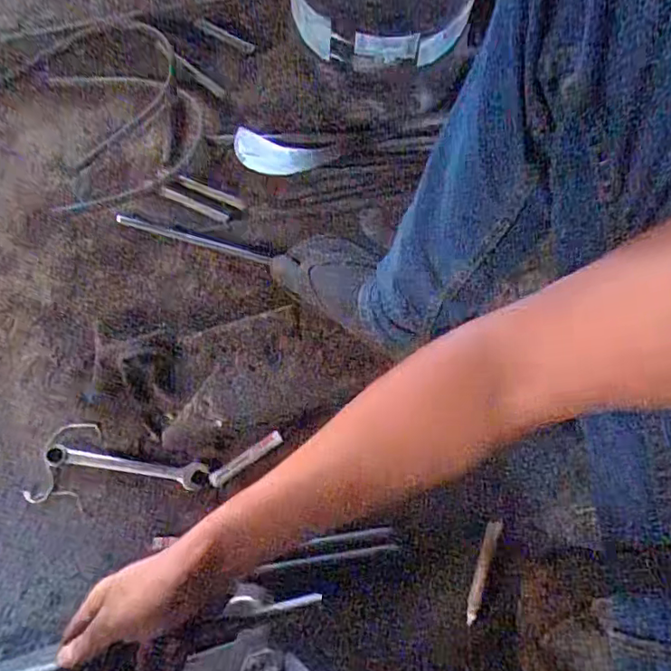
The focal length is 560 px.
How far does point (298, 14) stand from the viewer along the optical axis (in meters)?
0.618

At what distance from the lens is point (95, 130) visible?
0.879m

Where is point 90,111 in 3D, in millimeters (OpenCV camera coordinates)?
(-386, -354, 878)

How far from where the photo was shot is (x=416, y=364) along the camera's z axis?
34.7cm

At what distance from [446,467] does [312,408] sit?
1.054 feet

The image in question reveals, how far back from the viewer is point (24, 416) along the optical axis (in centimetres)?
70.0

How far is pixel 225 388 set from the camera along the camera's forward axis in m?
0.669

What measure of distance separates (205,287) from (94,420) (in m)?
0.224

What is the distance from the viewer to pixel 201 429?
667mm

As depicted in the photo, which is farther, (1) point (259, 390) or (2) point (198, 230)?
(2) point (198, 230)

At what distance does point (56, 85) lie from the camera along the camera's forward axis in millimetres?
858

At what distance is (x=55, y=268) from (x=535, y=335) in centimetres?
69.0

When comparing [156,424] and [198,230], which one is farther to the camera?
[198,230]

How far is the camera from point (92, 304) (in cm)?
75.9

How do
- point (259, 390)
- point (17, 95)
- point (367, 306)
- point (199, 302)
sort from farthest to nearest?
point (17, 95) > point (199, 302) > point (259, 390) > point (367, 306)

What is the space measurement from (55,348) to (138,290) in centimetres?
13.1

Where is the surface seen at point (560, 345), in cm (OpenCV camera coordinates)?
(12.5, 0.6, 30.8)

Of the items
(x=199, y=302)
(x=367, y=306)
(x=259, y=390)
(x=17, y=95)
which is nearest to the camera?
(x=367, y=306)

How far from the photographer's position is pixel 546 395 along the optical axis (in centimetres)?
32.3

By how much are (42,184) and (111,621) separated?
2.198ft

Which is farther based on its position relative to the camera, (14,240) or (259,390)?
(14,240)

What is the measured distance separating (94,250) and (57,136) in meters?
0.232

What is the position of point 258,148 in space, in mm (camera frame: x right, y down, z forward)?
(-115, -277, 825)
